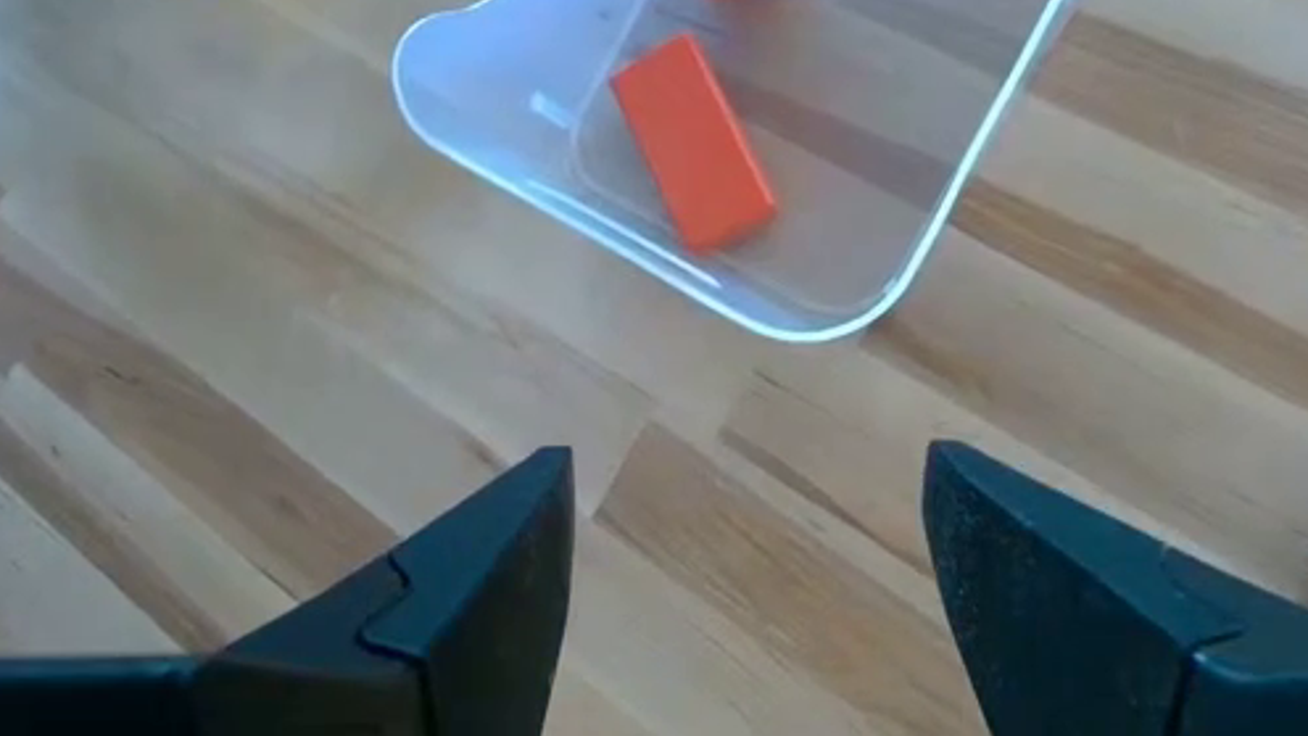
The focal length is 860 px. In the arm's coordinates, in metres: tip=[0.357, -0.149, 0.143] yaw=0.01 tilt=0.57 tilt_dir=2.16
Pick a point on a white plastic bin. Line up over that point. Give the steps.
White plastic bin: pixel (876, 56)
Spot straight below the gripper: (885, 450)
Offset right in the picture ≈ 0.001 m
Offset up in the picture ≈ 0.121 m
Picture right, in the arm's axes = (cos(yaw), sin(yaw)) = (cos(0.01), sin(0.01)) = (1.000, 0.010)
Picture up, in the arm's axes = (-sin(yaw), cos(yaw)) = (-0.010, 1.000)
Move = offset right × picture right + offset up × picture up = 0.001 × (1.000, 0.010) + 0.121 × (-0.010, 1.000) = (0.000, 0.121) m
Goal = tip + move = (0.357, -0.149) + (0.000, 0.121) = (0.357, -0.028) m
Distance to move = √(0.000² + 0.121²) = 0.121 m
Lined up before the move (within 0.02 m)? 0.121 ≥ 0.02, so no
